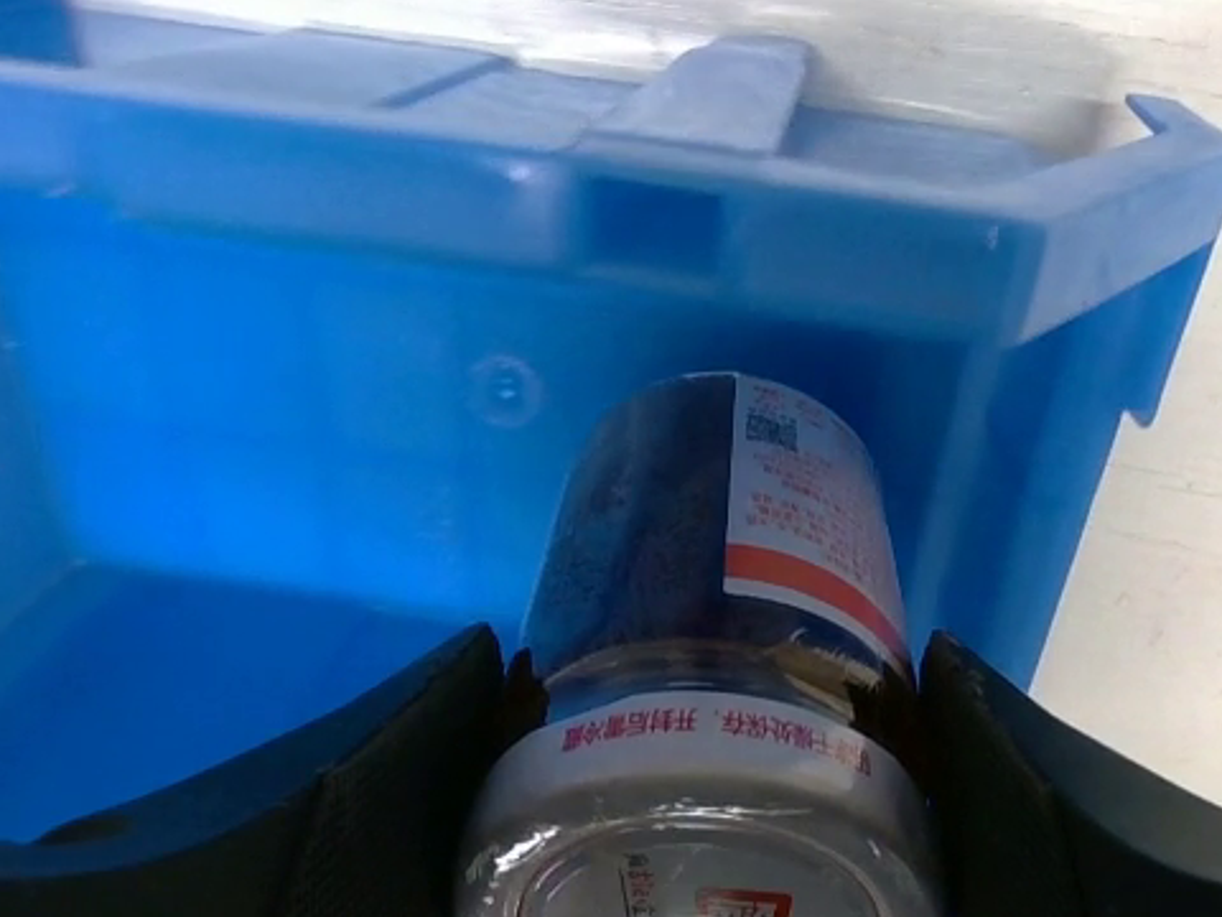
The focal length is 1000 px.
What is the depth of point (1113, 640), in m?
0.237
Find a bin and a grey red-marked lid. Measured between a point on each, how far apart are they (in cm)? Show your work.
Bin: at (299, 301), depth ≈ 20.5 cm
Grey red-marked lid: at (698, 867), depth ≈ 10.6 cm
Difference across the image ≈ 12.2 cm
Depth difference = 20.5 - 10.6 = 9.9 cm
Straight-line distance = sqrt(difference across the image^2 + depth difference^2) = sqrt(12.2^2 + 9.9^2) = 15.7 cm
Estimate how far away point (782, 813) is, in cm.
10.1
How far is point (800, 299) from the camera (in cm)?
8.5
